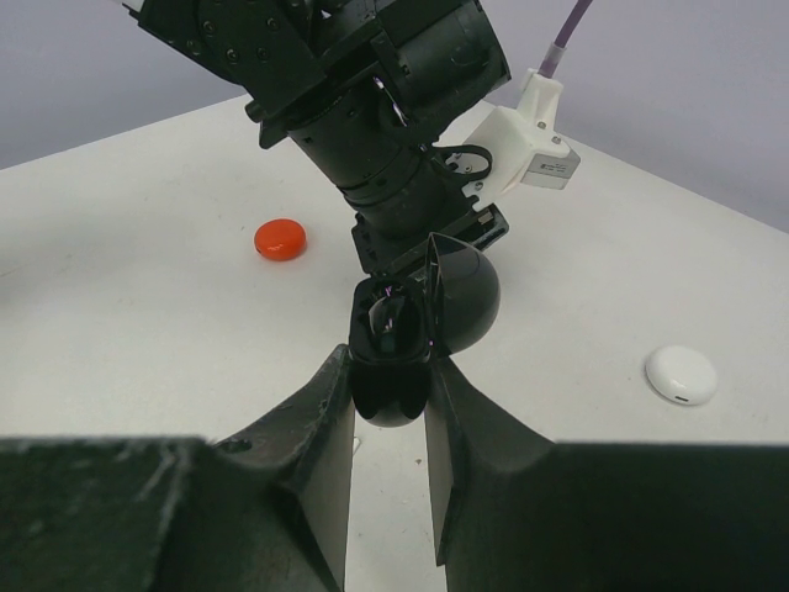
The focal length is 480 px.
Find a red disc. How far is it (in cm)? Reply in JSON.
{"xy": [280, 239], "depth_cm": 45.4}
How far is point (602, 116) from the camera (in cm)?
61.2
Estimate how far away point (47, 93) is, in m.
0.626
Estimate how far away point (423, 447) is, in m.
0.329
